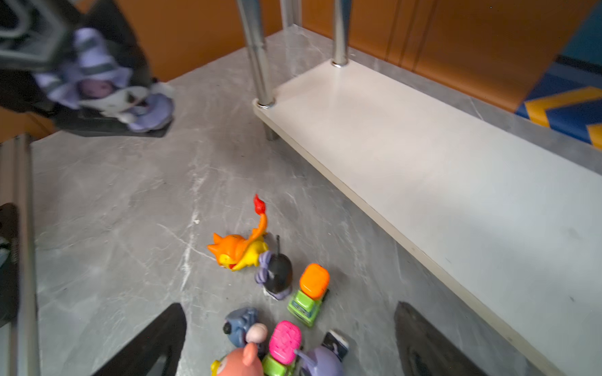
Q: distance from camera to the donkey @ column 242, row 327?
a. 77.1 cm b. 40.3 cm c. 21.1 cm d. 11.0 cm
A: c
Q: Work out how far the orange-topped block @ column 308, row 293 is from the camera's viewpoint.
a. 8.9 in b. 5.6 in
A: a
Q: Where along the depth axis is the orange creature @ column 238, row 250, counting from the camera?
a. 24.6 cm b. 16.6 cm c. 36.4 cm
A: a
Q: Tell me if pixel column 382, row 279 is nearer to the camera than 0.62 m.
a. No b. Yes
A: b
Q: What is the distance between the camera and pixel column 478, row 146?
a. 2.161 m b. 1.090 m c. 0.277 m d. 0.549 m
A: c
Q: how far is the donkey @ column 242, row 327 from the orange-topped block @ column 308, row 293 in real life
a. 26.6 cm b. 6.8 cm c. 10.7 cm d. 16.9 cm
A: b
